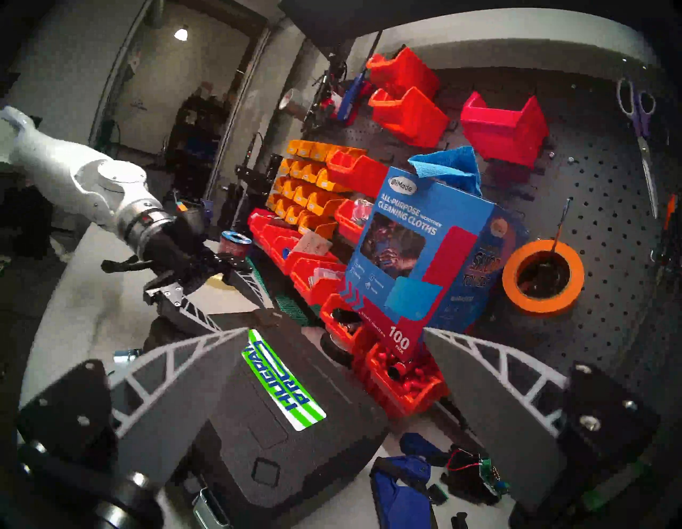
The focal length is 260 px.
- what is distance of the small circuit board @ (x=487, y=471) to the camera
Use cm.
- Around 32.0 centimeters.
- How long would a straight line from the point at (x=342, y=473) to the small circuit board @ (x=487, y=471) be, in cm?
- I get 26.0 centimeters.
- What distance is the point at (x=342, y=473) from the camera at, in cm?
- About 22.7 centimeters.
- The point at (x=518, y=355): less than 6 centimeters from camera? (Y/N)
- N
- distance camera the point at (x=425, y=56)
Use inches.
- Maybe 30.1 inches.
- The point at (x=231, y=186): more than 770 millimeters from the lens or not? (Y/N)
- Y
